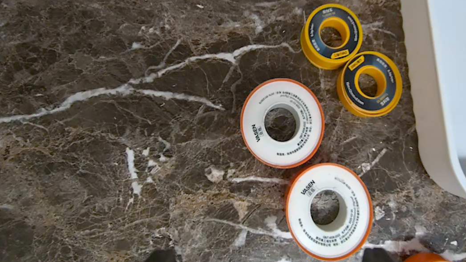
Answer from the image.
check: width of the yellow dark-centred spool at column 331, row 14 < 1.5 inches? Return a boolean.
False
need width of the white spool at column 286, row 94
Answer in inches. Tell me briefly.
2.8 inches
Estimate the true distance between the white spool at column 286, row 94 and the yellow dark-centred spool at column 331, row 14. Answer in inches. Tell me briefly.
About 3.3 inches.
